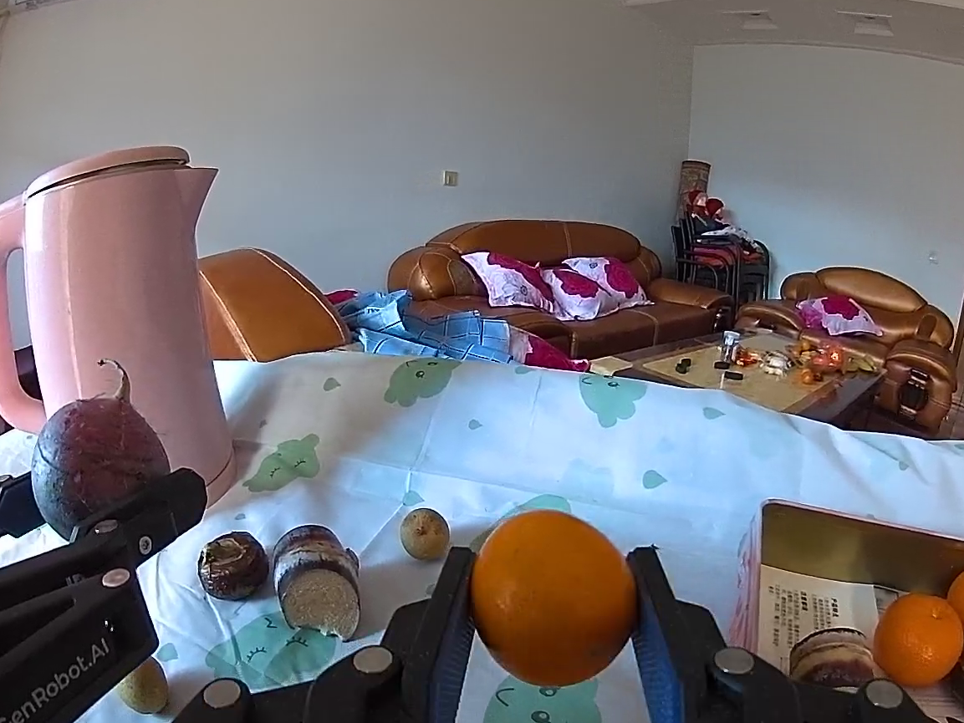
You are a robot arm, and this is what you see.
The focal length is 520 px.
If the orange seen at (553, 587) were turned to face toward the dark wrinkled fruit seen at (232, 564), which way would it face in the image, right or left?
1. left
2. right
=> 1
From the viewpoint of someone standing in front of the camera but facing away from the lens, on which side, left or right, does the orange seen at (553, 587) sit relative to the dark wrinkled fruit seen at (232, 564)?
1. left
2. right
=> 2
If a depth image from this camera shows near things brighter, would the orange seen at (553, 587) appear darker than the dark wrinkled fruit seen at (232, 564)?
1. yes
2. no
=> 2
